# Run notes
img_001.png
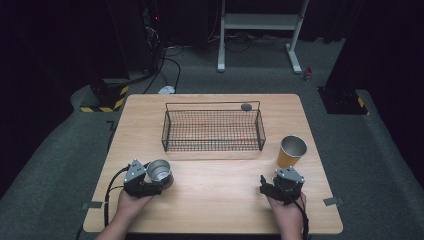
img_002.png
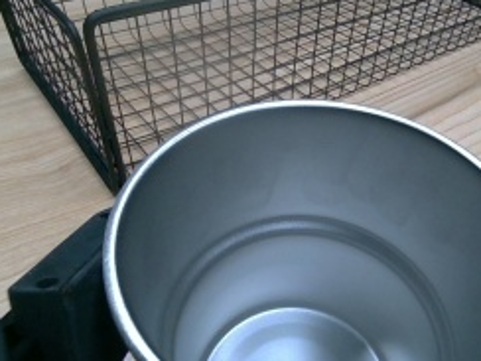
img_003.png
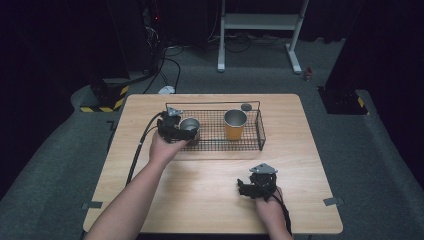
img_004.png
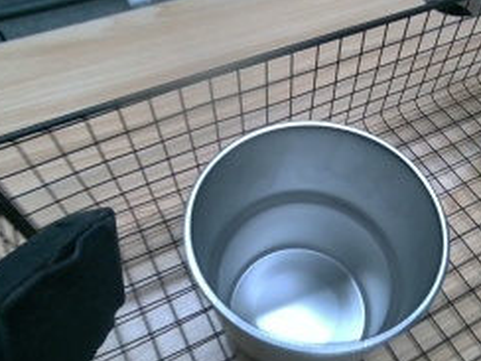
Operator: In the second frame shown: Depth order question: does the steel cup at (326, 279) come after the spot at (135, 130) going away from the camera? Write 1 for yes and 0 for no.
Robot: 0
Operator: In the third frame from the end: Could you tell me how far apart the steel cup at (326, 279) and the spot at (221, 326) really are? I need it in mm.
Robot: Measured in 3D, the distance from the steel cup at (326, 279) to the spot at (221, 326) is 35 millimeters.
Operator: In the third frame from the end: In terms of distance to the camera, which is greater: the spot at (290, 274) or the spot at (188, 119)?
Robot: As for the spot at (290, 274) and the spot at (188, 119), the farther away is the spot at (188, 119).
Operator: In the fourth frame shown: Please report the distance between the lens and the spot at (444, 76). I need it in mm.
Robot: Seen from the camera, the spot at (444, 76) lies at a depth of 280 millimeters.
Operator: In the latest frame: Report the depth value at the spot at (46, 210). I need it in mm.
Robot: The camera depth at the spot at (46, 210) is 233 millimeters.
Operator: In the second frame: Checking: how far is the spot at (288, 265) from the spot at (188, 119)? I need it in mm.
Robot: The 3D distance between the spot at (288, 265) and the spot at (188, 119) comes to 138 millimeters.
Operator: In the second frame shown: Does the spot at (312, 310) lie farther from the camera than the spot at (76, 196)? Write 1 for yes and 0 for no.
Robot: 0
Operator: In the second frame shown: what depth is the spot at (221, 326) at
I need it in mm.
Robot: The spot at (221, 326) has a depth from the camera of 127 millimeters.
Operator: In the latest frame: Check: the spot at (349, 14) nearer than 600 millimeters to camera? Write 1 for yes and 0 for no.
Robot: 1
